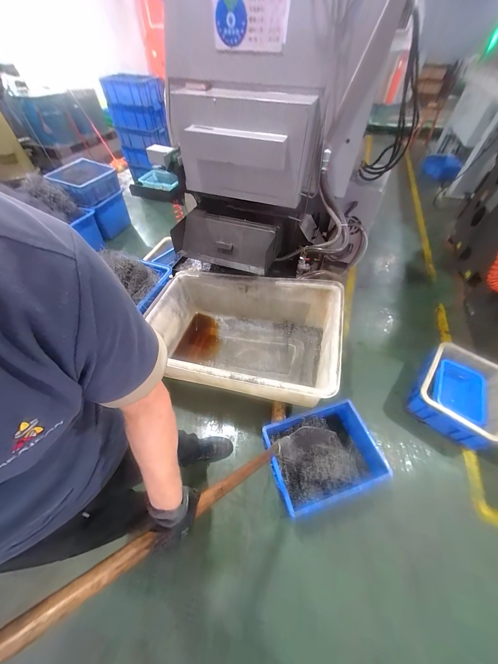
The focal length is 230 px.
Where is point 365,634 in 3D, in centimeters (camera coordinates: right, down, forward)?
(38.5, 100.1, 76.8)

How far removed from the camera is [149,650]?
0.776 metres

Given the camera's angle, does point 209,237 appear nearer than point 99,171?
Yes

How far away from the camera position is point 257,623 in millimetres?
804

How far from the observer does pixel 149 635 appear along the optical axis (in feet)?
2.608

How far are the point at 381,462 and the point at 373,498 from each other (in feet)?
0.605

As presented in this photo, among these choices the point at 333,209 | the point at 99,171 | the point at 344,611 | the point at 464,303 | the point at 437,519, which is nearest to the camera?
the point at 344,611

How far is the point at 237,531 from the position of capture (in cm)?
100.1

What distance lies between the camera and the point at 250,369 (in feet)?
4.678

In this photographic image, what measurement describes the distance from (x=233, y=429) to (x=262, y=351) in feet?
1.614

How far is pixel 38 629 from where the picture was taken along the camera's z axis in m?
0.309

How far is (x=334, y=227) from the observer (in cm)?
192.0

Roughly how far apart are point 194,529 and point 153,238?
225.0cm

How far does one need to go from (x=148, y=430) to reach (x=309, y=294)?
3.833 feet

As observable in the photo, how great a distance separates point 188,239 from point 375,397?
1480 mm

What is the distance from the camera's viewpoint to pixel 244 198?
123.5cm

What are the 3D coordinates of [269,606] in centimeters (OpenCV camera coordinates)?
(7.3, 98.4, 83.3)

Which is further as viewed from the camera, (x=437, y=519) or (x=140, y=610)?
(x=437, y=519)

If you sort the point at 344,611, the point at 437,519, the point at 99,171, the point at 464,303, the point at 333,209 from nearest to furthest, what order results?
the point at 344,611
the point at 437,519
the point at 333,209
the point at 464,303
the point at 99,171

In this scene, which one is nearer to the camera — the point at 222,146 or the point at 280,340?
the point at 222,146

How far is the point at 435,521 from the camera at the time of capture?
969 millimetres

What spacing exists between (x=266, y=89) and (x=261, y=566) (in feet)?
6.209

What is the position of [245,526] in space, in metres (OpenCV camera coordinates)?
(-0.014, 0.844, 1.009)
